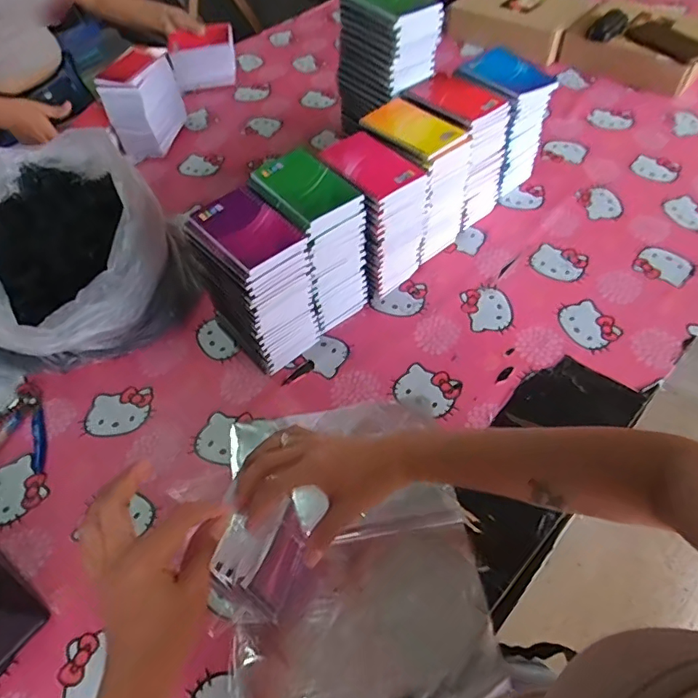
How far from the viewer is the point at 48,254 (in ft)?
2.210

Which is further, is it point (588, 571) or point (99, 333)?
point (588, 571)

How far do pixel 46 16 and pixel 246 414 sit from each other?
1.094 meters

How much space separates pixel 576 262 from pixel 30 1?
124.3 cm

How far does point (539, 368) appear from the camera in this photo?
70.7 centimetres

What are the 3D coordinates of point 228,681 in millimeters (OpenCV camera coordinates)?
(-116, 321, 501)

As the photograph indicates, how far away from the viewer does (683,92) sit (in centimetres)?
119.9

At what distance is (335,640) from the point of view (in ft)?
1.710

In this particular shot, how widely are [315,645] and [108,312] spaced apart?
475mm

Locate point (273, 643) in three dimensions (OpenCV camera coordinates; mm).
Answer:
(-75, 291, 514)

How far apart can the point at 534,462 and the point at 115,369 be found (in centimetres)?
56.9

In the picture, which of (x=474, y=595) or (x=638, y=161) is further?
(x=638, y=161)

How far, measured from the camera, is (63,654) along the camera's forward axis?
52.2 cm

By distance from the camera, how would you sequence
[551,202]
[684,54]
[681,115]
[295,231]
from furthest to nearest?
1. [684,54]
2. [681,115]
3. [551,202]
4. [295,231]

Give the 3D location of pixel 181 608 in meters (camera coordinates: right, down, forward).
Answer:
(-0.114, 0.176, 0.353)

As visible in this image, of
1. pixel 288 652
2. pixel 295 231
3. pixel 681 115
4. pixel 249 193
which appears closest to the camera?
pixel 288 652

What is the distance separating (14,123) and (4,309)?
1.747 feet

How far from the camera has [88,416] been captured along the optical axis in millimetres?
689

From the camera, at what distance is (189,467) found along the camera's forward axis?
64.0 cm

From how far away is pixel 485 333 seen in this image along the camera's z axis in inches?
29.33

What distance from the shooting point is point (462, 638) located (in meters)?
0.522

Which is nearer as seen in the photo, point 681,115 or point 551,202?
point 551,202

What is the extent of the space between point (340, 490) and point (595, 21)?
1.223 meters
